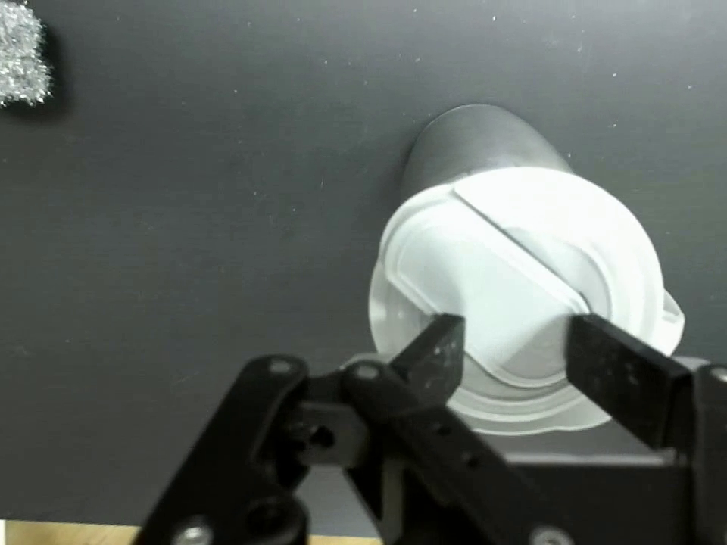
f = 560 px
dist the spot at pixel 351,101 to the spot at pixel 434,253 (mm) ... 247
dist the spot at pixel 212,82 to the spot at pixel 531,334 (mm) ... 311
dist the spot at pixel 61,309 to the spot at pixel 562,81 (mm) ... 417
distance from camera to the spot at pixel 434,253 (mm) ... 161
estimated depth of the spot at pixel 531,334 (mm) ... 161
